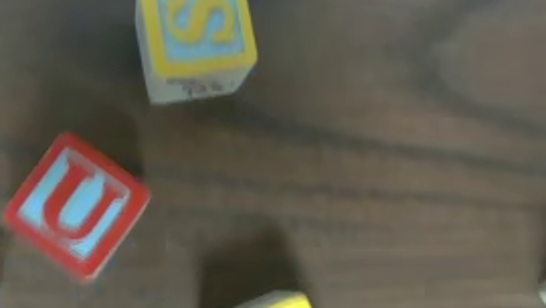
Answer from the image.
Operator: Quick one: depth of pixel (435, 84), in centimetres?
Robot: It's about 23.8 cm away.
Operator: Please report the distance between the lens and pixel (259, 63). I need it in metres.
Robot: Roughly 0.224 m.
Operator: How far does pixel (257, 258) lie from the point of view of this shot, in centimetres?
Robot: About 21.1 cm.
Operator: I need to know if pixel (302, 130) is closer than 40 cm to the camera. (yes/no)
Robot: yes
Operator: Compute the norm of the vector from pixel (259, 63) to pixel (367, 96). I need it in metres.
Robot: Straight line: 0.038 m.
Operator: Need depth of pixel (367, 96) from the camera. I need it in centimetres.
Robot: Its depth is about 23.1 cm.
